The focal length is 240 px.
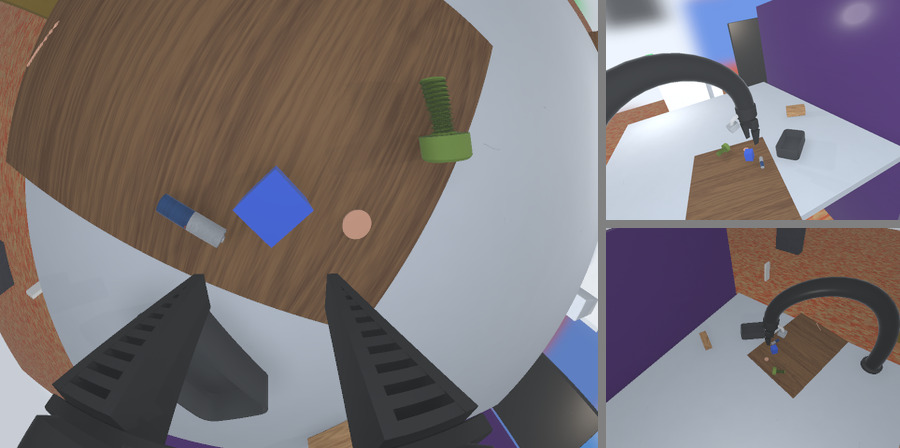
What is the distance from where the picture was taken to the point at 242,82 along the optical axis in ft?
0.427

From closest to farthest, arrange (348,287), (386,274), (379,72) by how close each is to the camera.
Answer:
(348,287)
(379,72)
(386,274)

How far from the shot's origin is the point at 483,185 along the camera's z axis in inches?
6.53

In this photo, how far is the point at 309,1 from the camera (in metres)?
0.113

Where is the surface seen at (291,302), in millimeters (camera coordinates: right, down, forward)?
(-6, 62, 181)

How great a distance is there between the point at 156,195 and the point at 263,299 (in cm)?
11.4

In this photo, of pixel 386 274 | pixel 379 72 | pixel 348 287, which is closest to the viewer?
pixel 348 287

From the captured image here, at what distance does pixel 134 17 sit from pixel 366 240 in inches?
10.28

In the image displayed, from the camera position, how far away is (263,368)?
205mm

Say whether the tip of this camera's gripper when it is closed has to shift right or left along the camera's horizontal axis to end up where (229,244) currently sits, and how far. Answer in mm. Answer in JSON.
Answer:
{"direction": "left", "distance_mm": 35}

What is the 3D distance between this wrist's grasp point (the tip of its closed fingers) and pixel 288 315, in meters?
0.106

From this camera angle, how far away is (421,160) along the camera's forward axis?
155 millimetres

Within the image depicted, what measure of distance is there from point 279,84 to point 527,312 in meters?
0.479

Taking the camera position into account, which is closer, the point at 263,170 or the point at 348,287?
the point at 348,287

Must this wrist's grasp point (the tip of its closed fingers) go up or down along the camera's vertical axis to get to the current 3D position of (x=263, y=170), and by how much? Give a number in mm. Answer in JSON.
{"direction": "up", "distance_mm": 63}

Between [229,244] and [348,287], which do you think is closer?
[348,287]

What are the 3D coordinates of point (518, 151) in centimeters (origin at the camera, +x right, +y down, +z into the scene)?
(22.8, -7.5, 15.9)

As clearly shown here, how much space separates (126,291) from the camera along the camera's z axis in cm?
16.7

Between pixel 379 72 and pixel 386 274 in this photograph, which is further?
pixel 386 274

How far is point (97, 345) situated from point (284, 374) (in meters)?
0.238

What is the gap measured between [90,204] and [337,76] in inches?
8.45

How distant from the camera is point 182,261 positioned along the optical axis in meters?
0.163

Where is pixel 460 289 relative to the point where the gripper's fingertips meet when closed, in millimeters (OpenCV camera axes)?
(181, 41, 107)

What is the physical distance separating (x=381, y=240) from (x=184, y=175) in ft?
0.493

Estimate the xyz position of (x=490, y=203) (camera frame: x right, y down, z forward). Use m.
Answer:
(0.182, -0.020, 0.172)

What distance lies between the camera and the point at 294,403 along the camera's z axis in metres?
0.231

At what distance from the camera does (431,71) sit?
13.4 centimetres
